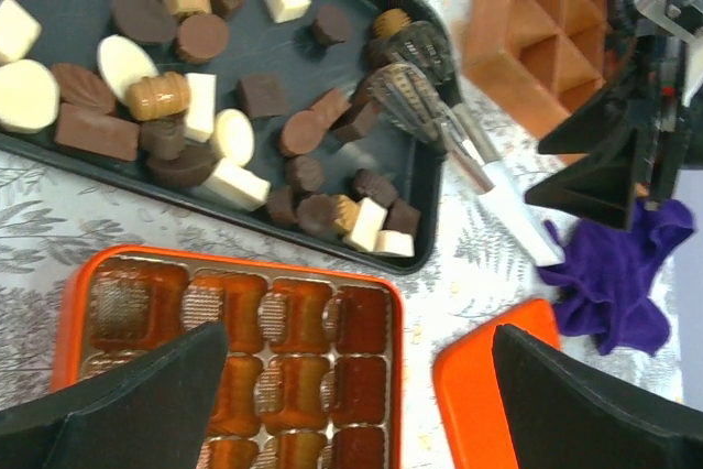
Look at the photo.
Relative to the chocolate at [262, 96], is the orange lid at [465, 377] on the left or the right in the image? right
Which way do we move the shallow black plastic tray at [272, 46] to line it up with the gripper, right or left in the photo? right
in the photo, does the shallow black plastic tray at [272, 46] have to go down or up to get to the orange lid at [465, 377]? down
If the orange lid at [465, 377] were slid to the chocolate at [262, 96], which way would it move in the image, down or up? up
